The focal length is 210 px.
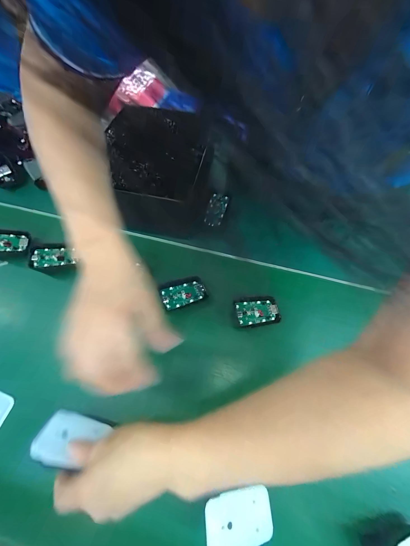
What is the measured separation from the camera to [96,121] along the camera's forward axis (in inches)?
9.64

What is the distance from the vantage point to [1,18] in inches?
19.09

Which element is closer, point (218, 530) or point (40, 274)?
point (218, 530)

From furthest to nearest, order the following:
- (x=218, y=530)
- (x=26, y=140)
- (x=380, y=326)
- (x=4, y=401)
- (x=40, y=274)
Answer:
(x=26, y=140) → (x=40, y=274) → (x=4, y=401) → (x=218, y=530) → (x=380, y=326)

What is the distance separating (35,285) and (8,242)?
8.0 centimetres

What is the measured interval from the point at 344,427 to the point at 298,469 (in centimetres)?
4.5

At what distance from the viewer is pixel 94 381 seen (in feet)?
0.618

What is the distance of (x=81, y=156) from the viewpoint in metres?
0.221

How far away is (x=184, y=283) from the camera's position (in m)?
0.324

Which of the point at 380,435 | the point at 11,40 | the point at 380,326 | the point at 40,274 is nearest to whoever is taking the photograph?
the point at 380,435

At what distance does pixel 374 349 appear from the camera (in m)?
0.157

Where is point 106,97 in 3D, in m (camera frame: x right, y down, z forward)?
(-0.114, -0.203, 0.249)

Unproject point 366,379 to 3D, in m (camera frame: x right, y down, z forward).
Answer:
(0.111, 0.074, 0.148)

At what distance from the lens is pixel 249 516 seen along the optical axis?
0.695 ft

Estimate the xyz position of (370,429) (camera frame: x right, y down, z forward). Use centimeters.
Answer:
(10.5, 9.9, 13.6)

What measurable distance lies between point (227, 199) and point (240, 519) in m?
0.405

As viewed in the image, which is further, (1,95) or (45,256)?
(1,95)

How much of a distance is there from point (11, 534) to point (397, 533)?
480 millimetres

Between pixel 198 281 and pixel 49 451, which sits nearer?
pixel 49 451

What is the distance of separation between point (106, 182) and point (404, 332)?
0.960 ft

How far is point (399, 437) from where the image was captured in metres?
0.127

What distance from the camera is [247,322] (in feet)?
0.964

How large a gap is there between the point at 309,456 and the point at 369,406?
2.14 inches
